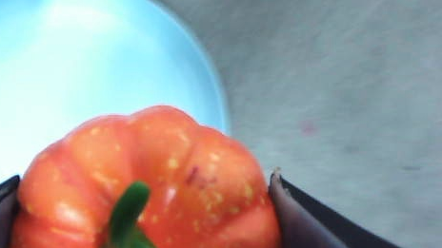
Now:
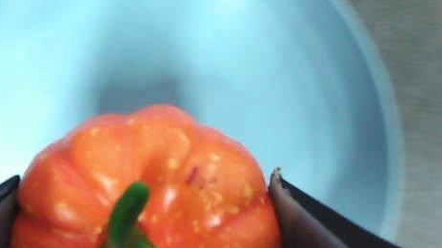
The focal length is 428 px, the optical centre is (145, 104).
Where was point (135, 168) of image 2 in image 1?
moved
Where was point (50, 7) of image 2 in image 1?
[23, 40]
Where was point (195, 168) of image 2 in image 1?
moved
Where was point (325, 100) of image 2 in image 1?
[193, 97]
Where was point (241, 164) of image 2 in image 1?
moved
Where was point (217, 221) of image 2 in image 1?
moved
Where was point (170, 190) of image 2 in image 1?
moved
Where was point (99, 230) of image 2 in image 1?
moved
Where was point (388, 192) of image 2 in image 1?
hidden
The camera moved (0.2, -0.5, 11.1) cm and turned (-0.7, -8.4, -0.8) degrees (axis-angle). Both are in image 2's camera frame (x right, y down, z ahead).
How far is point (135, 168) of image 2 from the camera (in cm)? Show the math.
Match in image 1: it moved, so can't triangulate
Depth by eye ≈ 10.6 cm
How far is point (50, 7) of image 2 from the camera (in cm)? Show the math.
Match in image 1: (23, 40)
Lens distortion: small
Corrected for the turn = (23, 40) rotated by (0.7, 8.4, 0.8) degrees = (89, 35)
Parallax in x = 89 − 50 = 39 px
Pixels from centre = 89 − 145 = -56 px
Depth = (focal length × move right − pixels from centre × move ahead) ÷ parallax = (428 × 0.2 − (-56) × 11.1) ÷ 39 = (85.6 − (-621.6)) ÷ 39 = 707.2 ÷ 39 = 18.1 cm
